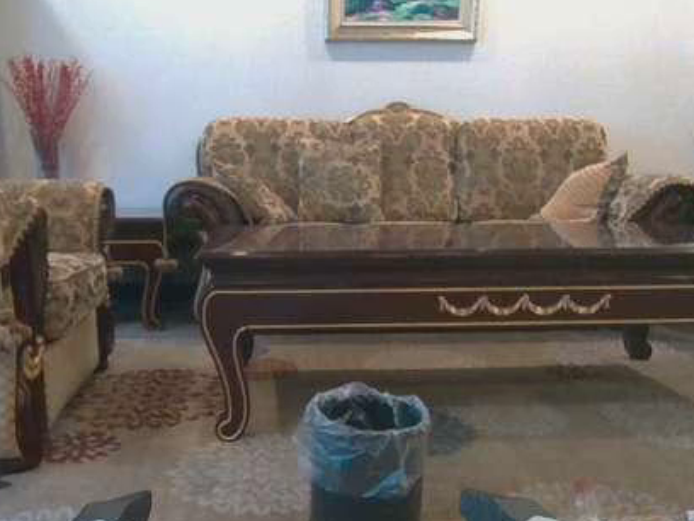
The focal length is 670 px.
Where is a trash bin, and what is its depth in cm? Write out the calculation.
Position in the image: (363, 438)
Endpoints: (300, 467), (422, 475)
Apparent size = √((422 - 300)² + (475 - 467)²) = 122 px
Real size ≈ 22.9 cm
Depth = focal length · real size / apparent size = 670 · 22.9 / 122 = 125.8 cm
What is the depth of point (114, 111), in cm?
358.5
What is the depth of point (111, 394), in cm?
221.7
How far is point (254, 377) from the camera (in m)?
2.385
